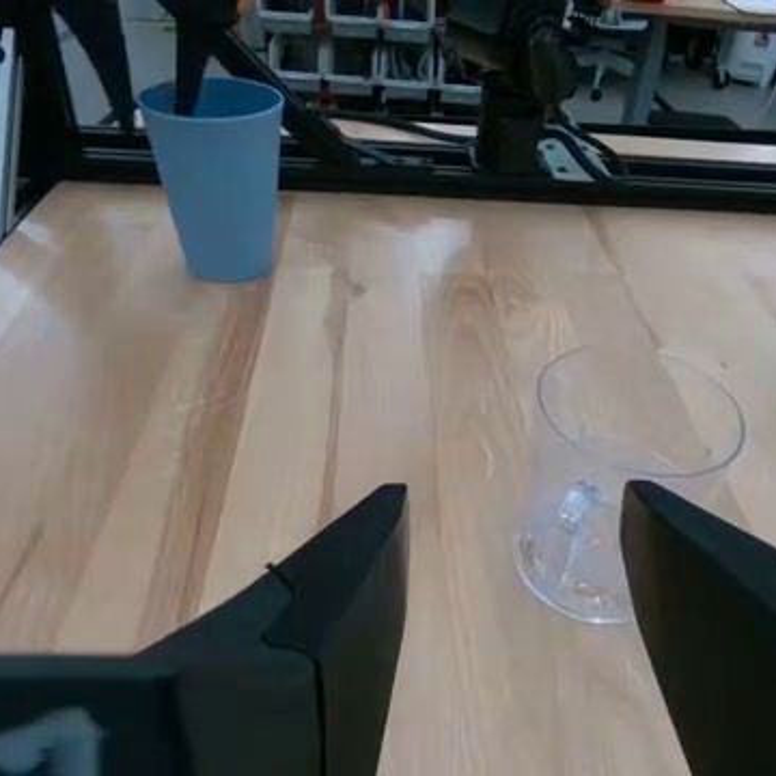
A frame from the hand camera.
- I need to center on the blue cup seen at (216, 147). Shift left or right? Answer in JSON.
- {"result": "left"}
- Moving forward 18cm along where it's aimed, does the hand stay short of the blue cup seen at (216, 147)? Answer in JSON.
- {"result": true}
